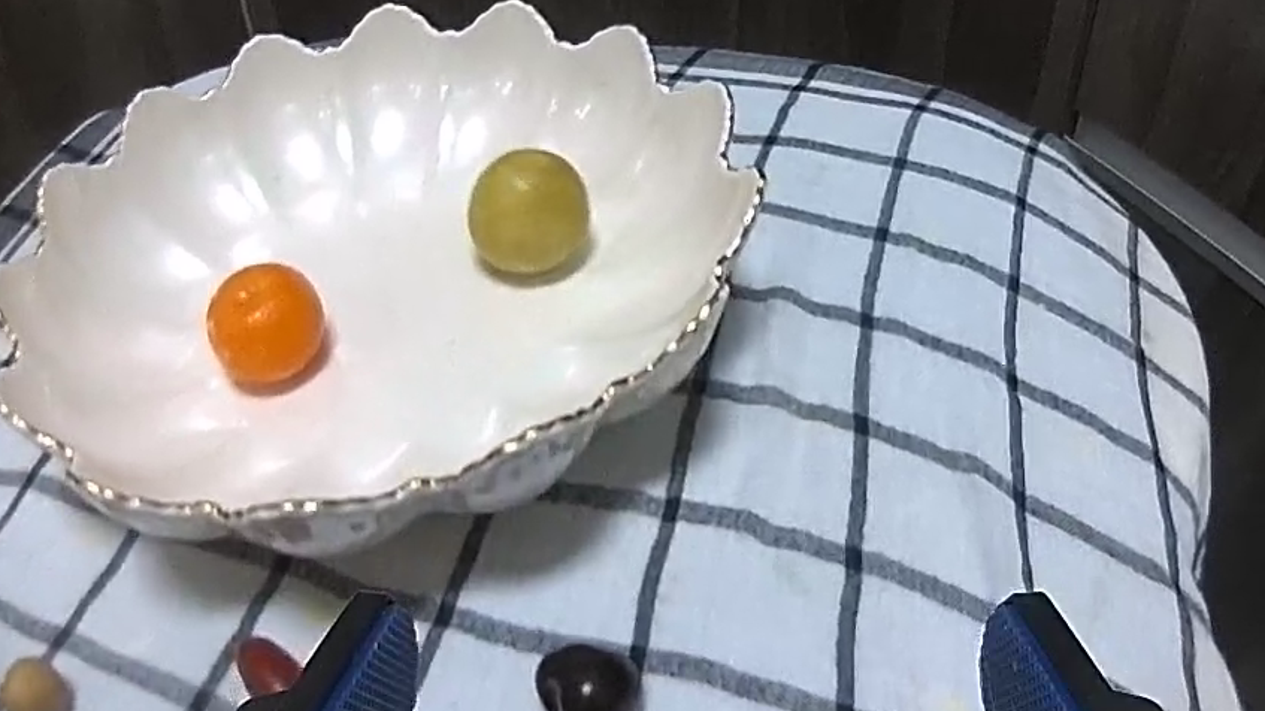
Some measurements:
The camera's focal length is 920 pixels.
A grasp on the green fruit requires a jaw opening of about 4.6 cm.
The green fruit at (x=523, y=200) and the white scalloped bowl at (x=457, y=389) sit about 7.3 cm from each other.
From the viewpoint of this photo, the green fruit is 32.9 cm away.
